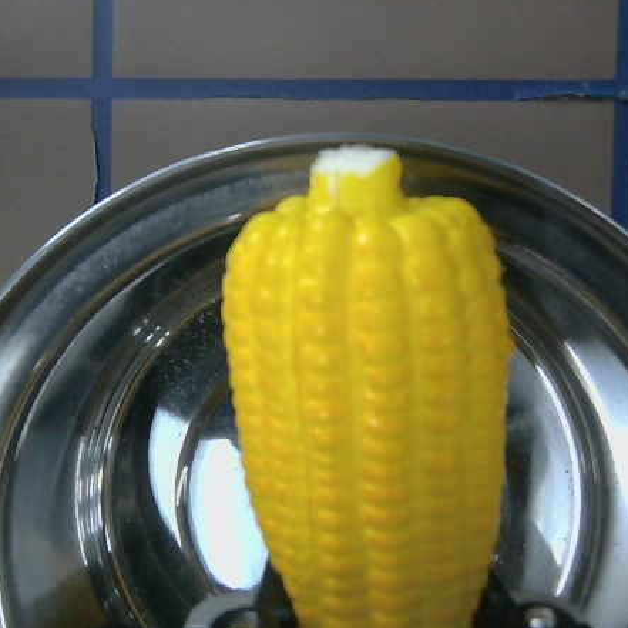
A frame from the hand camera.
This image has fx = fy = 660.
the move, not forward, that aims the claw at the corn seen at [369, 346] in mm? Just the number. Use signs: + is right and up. [-3, +59]
